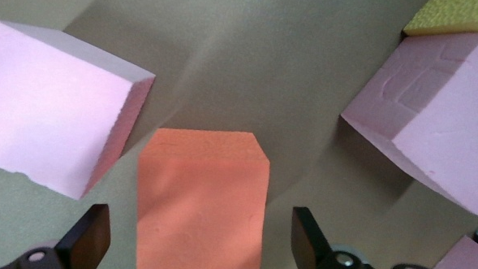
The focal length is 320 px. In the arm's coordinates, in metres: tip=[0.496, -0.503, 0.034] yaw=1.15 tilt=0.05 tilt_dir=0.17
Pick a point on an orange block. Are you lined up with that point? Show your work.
Orange block: pixel (203, 207)
Going straight down, the gripper lands at: (201, 223)
Error right in the picture ≈ 0.002 m
Error up in the picture ≈ 0.017 m
Picture right, in the arm's axes = (cos(yaw), sin(yaw)) = (cos(1.15), sin(1.15)) = (0.408, 0.913)
Picture up, in the arm's axes = (-sin(yaw), cos(yaw)) = (-0.913, 0.408)
Move = error right · picture right + error up · picture up = 0.002 · (0.408, 0.913) + 0.017 · (-0.913, 0.408) = (-0.015, 0.009) m
New position = tip + move = (0.496, -0.503) + (-0.015, 0.009) = (0.481, -0.494) m
Length of the move = √((-0.015)² + 0.009²) = 0.017 m
Lined up (within 0.02 m)? 0.017 < 0.02, so yes
